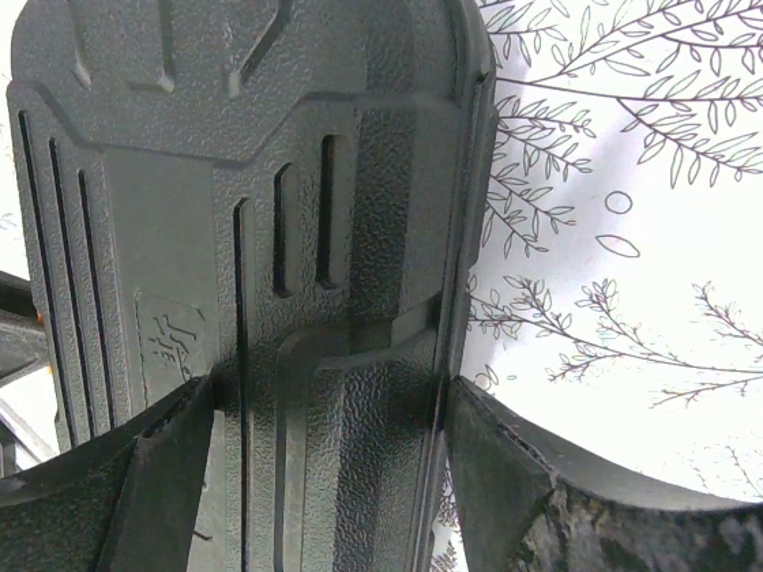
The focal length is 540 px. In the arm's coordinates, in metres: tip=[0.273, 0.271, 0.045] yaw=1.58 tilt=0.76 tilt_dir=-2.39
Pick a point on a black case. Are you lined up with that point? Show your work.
Black case: pixel (252, 165)
Where the gripper would land if lowered straight down: (329, 387)
Error right in the picture ~ -0.004 m
Error up in the picture ~ 0.061 m
Picture right, in the arm's axes = (cos(yaw), sin(yaw)) = (cos(1.58), sin(1.58)) = (-0.009, 1.000)
Picture up, in the arm's axes = (-sin(yaw), cos(yaw)) = (-1.000, -0.009)
Move = error right * picture right + error up * picture up = -0.004 * (-0.009, 1.000) + 0.061 * (-1.000, -0.009) = (-0.061, -0.005) m
New position = tip + move = (0.273, 0.271) + (-0.061, -0.005) = (0.212, 0.266) m
Length of the move = sqrt((-0.061)**2 + (-0.005)**2) = 0.061 m
Lined up (within 0.02 m)? 0.061 >= 0.02, so no
